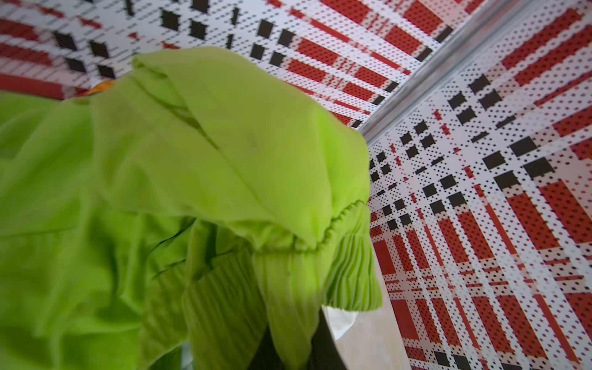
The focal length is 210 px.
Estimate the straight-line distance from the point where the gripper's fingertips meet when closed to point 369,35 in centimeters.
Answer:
34.6

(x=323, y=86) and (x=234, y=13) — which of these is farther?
(x=323, y=86)

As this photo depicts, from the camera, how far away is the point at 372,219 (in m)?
0.498

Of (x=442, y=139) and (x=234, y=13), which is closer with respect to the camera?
(x=234, y=13)

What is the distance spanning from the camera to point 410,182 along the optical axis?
0.417m

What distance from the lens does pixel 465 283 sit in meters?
0.334

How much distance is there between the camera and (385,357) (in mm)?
339

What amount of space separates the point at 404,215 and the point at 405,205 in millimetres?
19

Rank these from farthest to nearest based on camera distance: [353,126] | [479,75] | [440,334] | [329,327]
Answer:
[353,126]
[440,334]
[479,75]
[329,327]

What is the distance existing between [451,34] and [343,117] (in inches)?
8.31

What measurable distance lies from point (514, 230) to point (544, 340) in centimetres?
12.8

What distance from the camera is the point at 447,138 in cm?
36.2

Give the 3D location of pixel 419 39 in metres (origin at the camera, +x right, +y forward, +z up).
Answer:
(0.188, 0.325, 0.208)

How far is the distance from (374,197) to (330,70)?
285 mm

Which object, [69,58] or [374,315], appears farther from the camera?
[374,315]

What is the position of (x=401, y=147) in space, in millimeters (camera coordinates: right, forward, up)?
(215, 437, 66)

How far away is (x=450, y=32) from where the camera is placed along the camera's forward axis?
32.2 cm

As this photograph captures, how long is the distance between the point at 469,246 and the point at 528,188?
0.110m

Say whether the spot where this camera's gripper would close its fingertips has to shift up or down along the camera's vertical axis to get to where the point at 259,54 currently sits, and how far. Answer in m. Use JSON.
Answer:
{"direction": "up", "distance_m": 0.226}

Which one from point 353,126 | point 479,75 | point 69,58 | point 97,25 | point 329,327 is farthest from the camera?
point 353,126

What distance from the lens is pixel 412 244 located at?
1.347 ft

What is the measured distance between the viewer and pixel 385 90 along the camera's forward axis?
0.408m

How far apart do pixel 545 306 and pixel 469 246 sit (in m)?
0.095

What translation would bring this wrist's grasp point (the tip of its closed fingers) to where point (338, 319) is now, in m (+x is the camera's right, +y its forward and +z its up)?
(0.058, 0.209, -0.139)

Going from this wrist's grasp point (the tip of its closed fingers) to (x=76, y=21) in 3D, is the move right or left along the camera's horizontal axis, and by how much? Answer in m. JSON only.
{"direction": "left", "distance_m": 0.253}

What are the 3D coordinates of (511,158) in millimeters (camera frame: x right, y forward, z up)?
(298, 291, 29)

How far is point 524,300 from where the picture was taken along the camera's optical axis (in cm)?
27.8
